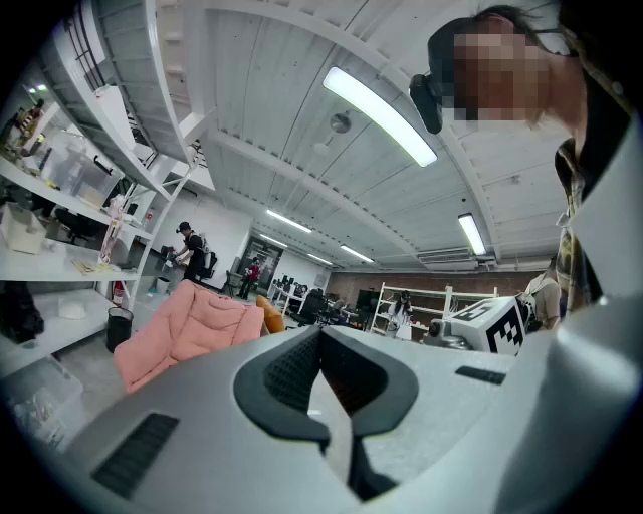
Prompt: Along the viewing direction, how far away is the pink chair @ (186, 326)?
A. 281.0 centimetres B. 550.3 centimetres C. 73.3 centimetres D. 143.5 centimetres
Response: C

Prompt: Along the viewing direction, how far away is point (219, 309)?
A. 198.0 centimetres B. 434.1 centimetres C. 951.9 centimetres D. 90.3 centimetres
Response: D

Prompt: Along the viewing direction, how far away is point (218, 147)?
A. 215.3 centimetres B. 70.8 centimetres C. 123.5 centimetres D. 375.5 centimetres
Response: A

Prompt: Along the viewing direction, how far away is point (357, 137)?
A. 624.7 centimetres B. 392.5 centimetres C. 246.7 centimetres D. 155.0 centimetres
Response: D

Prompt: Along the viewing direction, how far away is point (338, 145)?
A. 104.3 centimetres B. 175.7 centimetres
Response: B

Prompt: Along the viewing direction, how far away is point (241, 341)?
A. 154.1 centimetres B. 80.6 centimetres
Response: B

